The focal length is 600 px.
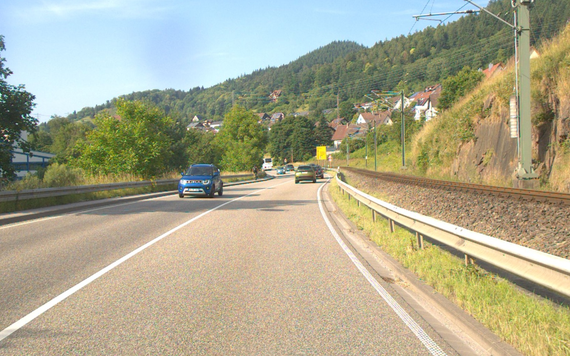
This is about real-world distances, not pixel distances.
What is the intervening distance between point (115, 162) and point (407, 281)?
29234mm

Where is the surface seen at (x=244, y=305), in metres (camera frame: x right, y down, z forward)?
(-0.44, 1.33, 6.52)

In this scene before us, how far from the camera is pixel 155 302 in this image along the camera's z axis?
6.37 meters

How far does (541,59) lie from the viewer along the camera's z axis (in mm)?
27118

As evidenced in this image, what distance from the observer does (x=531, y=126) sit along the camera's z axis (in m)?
25.1

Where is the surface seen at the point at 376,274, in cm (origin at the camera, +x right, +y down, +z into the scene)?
(130, 130, 852)

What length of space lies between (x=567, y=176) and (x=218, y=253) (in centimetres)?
1452

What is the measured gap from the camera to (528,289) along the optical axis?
6.68m

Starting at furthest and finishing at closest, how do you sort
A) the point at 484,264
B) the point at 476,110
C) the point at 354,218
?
1. the point at 476,110
2. the point at 354,218
3. the point at 484,264

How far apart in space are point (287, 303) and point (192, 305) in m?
1.04

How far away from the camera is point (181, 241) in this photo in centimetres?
1152

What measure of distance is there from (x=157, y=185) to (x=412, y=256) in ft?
92.4

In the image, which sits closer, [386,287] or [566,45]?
[386,287]

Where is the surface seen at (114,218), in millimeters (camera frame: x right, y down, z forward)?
(-4510, 1021, 15736)

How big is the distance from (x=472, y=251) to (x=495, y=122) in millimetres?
23029

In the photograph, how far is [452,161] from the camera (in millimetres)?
35770

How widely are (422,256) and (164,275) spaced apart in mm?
3861

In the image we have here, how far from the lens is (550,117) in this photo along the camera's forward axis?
2431cm

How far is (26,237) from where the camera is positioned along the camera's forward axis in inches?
452

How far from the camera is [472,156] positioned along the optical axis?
31.4 metres

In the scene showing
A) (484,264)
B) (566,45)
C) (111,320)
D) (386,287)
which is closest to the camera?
(111,320)

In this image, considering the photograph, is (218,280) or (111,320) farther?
(218,280)

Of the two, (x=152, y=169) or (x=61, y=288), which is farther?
(x=152, y=169)
